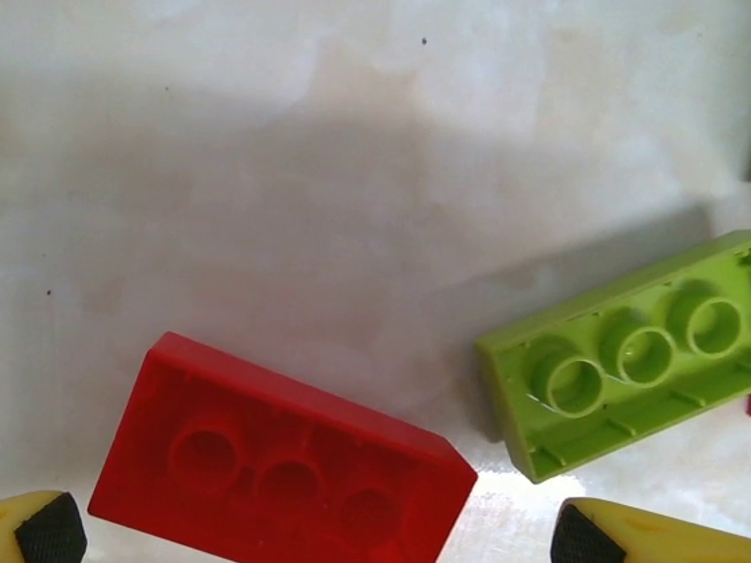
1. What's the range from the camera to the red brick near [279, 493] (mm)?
100 mm.
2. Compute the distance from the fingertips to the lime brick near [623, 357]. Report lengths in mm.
74 mm.
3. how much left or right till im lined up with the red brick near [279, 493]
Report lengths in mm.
7 mm to the left.
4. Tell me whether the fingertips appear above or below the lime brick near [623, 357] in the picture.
Below.
